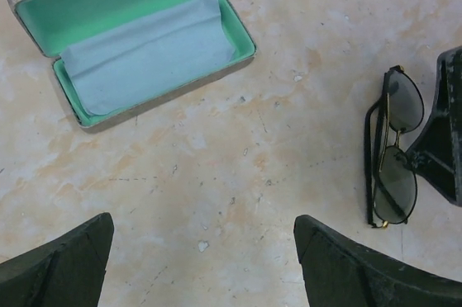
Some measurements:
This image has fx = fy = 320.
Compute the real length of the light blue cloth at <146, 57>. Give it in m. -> 0.135 meters
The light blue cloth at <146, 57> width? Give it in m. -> 0.060 meters
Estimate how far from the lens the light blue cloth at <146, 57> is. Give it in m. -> 0.270 meters
